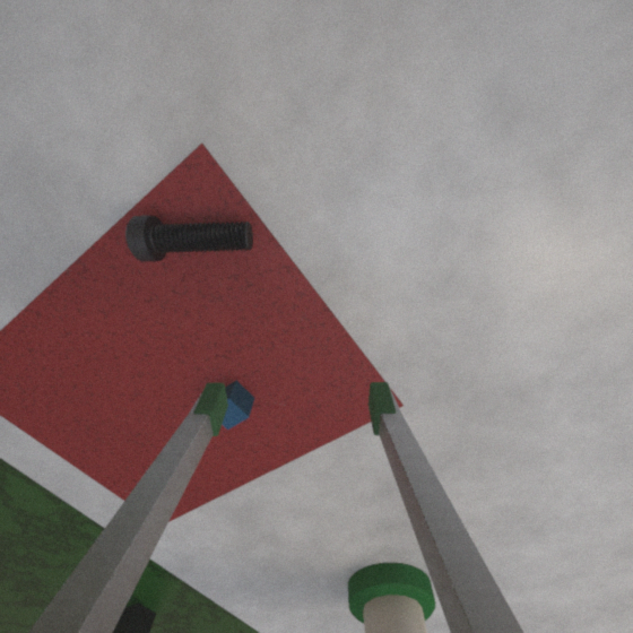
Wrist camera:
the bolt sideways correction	Left 2.4 inches.
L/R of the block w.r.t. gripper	Left.
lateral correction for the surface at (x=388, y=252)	Right.
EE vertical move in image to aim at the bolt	Up.
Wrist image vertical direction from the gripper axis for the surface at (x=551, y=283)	Up.
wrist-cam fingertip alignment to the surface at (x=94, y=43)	Left 3.8 inches / up 5.5 inches.
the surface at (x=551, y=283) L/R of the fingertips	Right.
